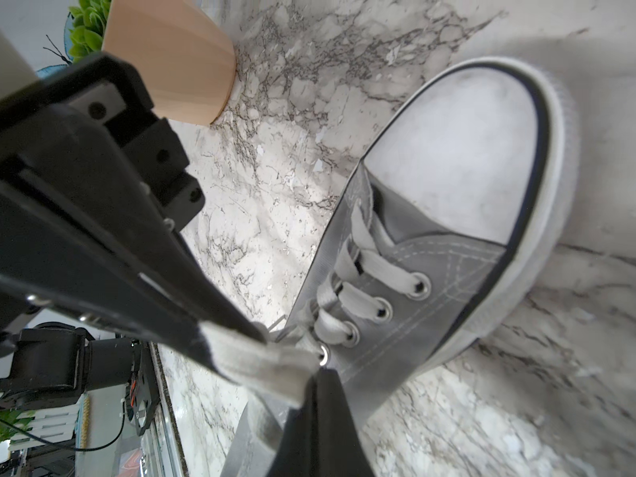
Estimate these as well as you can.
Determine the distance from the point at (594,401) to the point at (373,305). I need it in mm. Straight line: 79 millimeters.
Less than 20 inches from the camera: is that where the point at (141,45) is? yes
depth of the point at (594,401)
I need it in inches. Around 3.7 inches.
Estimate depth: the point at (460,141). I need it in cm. Maybe 9.2 centimeters.
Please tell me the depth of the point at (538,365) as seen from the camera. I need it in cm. I'd estimate 10.5 centimeters.
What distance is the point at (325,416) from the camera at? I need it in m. Estimated at 0.073 meters.
